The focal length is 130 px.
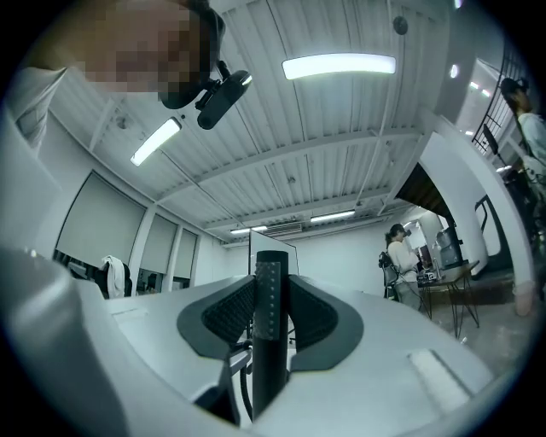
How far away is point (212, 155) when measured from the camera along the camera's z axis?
181.9cm

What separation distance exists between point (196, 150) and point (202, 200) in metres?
1.34

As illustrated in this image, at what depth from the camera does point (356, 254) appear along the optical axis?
3.44 meters

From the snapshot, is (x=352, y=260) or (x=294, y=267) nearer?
(x=294, y=267)

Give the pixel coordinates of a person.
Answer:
(398, 256)

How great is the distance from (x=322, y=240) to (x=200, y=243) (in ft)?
12.88

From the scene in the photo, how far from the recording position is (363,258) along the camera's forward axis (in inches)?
130.19

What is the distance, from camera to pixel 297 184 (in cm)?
252.9

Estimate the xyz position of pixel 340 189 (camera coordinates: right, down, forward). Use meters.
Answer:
(1.510, -0.546, 2.687)

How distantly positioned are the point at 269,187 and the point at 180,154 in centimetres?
171.0

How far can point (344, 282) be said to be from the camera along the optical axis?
320.0 cm

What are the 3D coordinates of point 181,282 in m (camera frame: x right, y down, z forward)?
(-2.580, 1.898, 2.889)

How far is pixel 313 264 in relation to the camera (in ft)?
12.27

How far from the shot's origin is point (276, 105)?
4.158 ft

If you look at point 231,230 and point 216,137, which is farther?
point 231,230

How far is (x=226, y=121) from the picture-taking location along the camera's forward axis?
4.582 feet

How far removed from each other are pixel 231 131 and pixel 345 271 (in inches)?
169.05

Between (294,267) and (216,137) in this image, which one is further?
(294,267)
